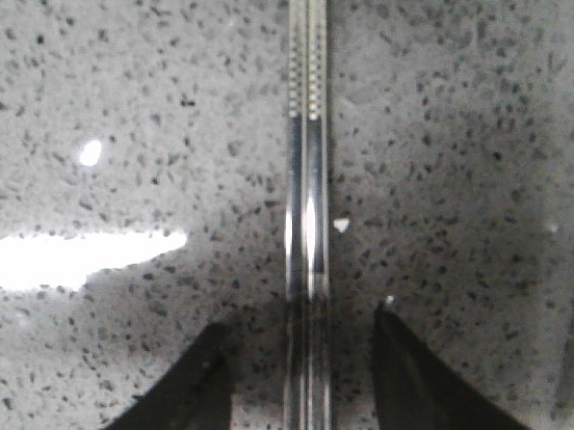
Query: What is the distance between the camera and the spot at pixel [152, 21]?
Result: approx. 10.9 cm
Query: Q: distance between the spot at pixel [512, 52] and the spot at pixel [238, 411]?
Result: approx. 10.5 cm
Query: For this image, is the spot at pixel [284, 401] less than 5 cm away from the camera?
Result: nope
